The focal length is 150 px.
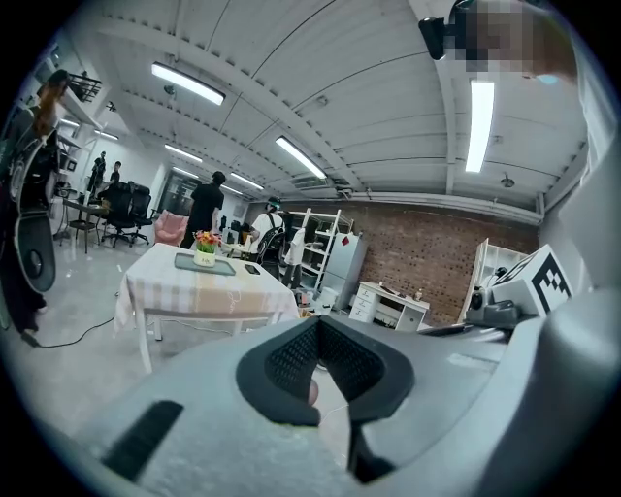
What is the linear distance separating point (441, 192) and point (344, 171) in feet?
6.923

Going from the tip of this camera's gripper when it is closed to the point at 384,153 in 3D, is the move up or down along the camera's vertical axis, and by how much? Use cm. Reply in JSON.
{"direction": "up", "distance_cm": 164.7}

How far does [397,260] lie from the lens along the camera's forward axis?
273.3 cm

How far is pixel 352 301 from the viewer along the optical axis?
314.3 cm

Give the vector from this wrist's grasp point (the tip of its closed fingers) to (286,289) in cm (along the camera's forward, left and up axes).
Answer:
(74.1, 18.4, -20.1)

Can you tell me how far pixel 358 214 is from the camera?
353.5 centimetres

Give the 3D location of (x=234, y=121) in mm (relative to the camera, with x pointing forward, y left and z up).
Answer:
(2126, 1596, 2458)

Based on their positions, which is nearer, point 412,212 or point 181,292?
point 181,292

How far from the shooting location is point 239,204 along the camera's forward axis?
5.867m

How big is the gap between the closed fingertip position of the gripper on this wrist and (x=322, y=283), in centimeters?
299.9

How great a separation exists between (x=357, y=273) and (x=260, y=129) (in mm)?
3550

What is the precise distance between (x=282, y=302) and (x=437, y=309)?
2.770 meters

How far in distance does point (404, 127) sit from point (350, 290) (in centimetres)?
300.4

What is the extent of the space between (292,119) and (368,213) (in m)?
2.504

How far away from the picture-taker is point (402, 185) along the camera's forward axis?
2.830m

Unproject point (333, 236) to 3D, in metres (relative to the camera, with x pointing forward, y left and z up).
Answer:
(3.096, -0.367, 0.236)

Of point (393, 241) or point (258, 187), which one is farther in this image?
point (258, 187)

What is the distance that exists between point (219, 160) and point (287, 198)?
112.87 inches

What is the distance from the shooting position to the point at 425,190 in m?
2.614

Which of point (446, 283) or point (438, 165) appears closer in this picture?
point (438, 165)

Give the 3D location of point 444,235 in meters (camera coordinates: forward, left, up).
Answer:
(2.221, -2.399, 0.225)

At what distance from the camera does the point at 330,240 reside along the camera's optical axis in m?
3.079

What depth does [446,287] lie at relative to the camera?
203.3cm

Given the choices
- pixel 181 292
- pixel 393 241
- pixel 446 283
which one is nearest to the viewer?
pixel 181 292

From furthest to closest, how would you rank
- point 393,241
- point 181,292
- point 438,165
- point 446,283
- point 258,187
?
point 258,187, point 393,241, point 446,283, point 438,165, point 181,292

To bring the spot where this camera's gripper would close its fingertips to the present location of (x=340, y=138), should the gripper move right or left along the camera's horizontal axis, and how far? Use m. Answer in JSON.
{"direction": "right", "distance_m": 0.392}

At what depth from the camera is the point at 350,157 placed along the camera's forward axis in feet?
8.363
